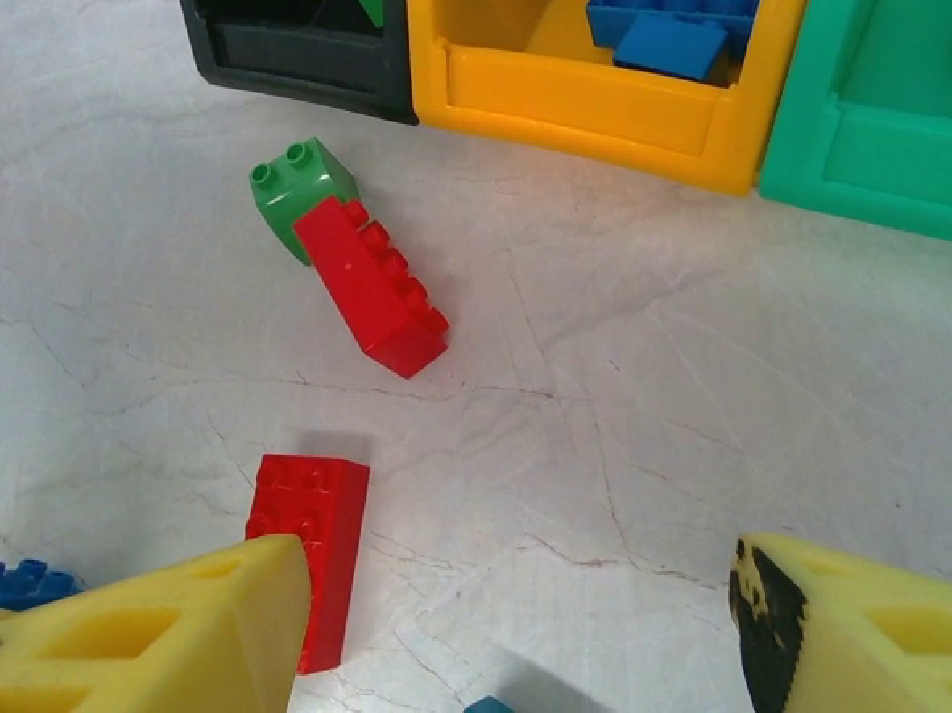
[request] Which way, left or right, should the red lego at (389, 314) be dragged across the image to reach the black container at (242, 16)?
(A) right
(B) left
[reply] (B)
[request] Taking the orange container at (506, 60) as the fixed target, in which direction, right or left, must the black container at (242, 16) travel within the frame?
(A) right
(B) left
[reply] (A)
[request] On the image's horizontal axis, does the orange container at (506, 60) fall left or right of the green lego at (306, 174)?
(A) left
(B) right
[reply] (B)
